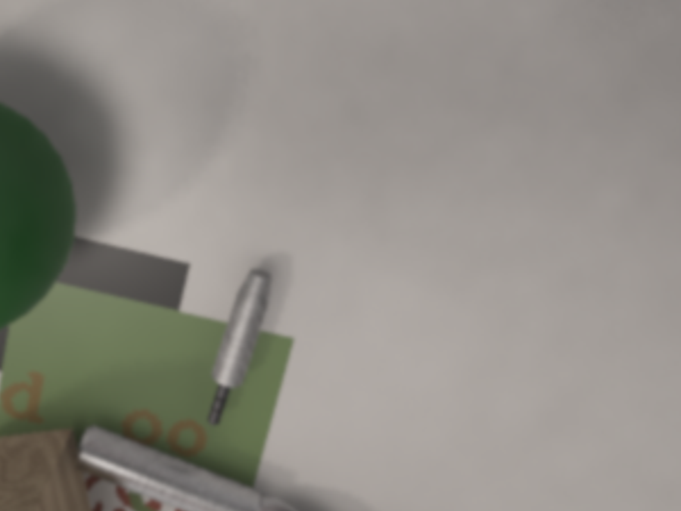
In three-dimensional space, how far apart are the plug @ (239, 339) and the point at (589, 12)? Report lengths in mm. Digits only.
119
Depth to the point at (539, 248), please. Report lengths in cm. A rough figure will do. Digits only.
24
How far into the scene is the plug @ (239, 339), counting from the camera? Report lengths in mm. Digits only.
236
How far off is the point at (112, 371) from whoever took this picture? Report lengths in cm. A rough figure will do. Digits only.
25
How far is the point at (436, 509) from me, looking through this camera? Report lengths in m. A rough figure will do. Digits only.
0.27
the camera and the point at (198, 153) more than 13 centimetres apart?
yes
